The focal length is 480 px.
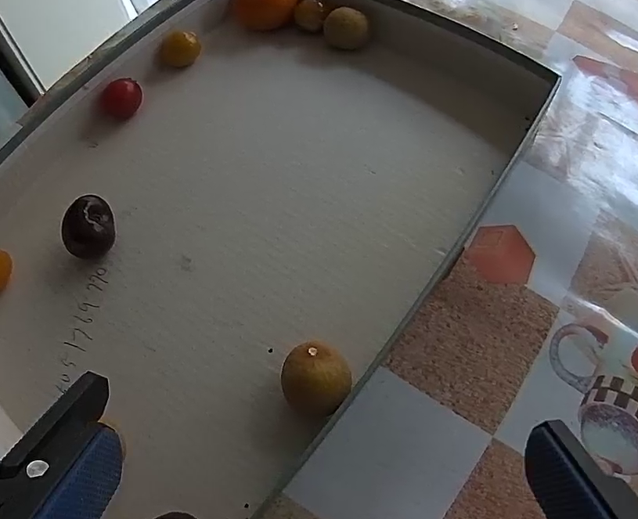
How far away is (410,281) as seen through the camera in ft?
0.64

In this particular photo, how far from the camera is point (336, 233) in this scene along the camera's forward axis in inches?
8.13

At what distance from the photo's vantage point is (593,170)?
22.1 cm

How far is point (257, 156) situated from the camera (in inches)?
8.97

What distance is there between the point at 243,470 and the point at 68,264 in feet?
0.41

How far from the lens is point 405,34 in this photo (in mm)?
246

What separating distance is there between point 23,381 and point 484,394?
0.20m

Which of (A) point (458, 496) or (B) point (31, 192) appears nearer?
(A) point (458, 496)

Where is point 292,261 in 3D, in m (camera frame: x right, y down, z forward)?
(-0.011, 0.001, 0.202)

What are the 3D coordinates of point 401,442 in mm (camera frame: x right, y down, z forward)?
(31, 69, 170)

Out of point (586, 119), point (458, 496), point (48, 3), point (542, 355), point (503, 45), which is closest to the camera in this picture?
point (458, 496)

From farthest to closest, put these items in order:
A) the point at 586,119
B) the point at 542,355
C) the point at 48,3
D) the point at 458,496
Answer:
the point at 48,3, the point at 586,119, the point at 542,355, the point at 458,496

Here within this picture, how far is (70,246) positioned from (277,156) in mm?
105

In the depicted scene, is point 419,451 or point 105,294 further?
point 105,294

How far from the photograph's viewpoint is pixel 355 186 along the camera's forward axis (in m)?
0.22

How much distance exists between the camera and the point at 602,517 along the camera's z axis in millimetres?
69

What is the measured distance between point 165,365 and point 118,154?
12.0 cm

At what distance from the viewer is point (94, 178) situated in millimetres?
229

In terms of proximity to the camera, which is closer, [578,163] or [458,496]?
[458,496]

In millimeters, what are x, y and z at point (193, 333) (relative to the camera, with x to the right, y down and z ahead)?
(-51, 30, 188)

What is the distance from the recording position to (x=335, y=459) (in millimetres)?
168

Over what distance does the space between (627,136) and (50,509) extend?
303mm

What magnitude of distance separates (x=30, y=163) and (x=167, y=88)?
0.290 ft
